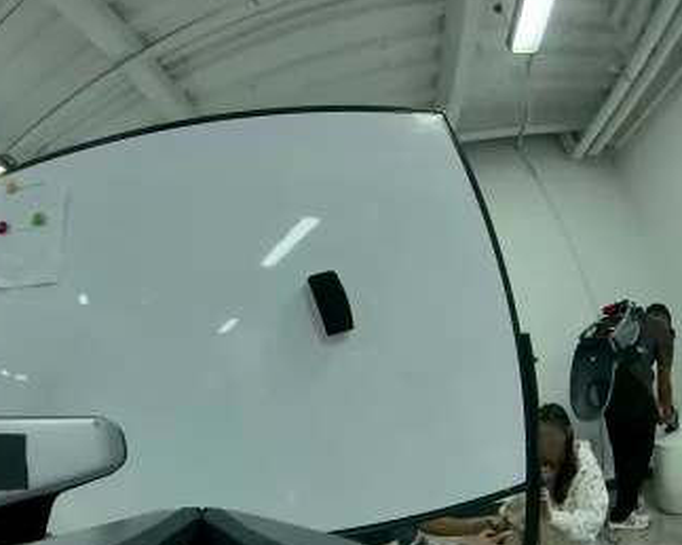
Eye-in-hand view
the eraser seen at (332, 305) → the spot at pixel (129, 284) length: 0.342 m
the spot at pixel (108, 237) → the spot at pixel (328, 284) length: 0.393 m
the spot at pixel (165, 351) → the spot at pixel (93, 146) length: 0.461 m
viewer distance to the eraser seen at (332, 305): 0.533 m
